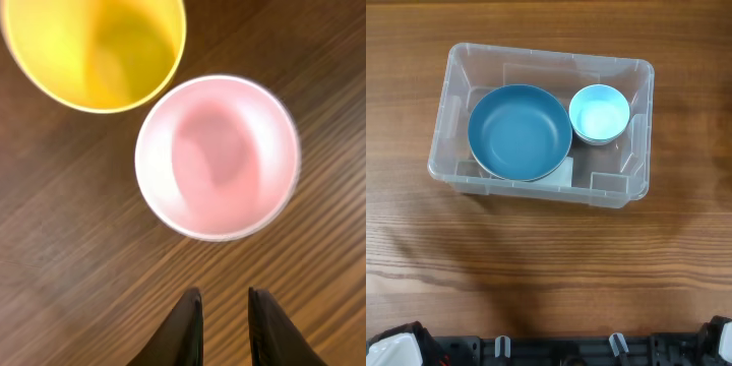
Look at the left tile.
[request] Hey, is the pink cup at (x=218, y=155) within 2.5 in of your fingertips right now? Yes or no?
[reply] no
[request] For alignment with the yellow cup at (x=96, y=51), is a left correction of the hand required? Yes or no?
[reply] yes
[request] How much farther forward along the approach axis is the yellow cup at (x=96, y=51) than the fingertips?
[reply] 0.159 m
